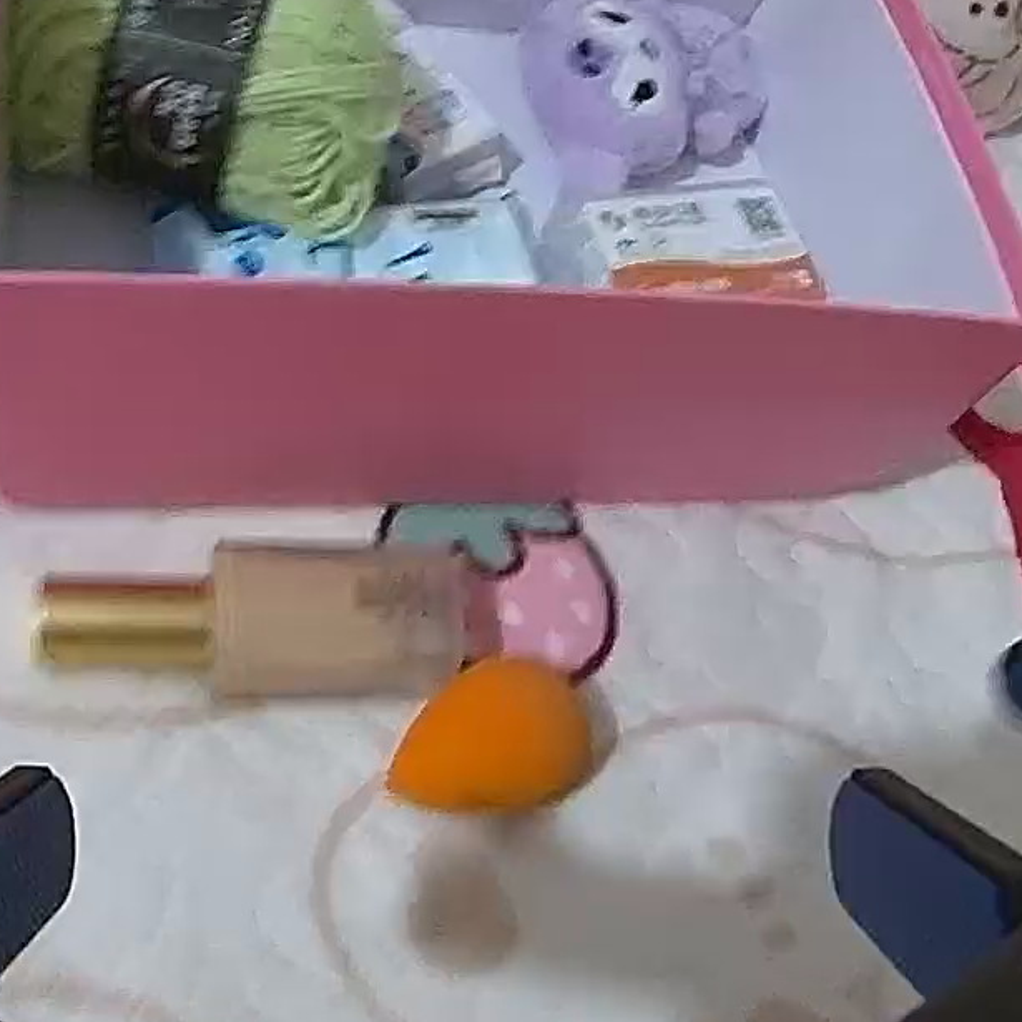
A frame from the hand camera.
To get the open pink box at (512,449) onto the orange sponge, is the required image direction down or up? Down
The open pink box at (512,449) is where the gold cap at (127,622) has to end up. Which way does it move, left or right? Right
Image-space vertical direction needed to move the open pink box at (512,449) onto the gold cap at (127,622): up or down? Down
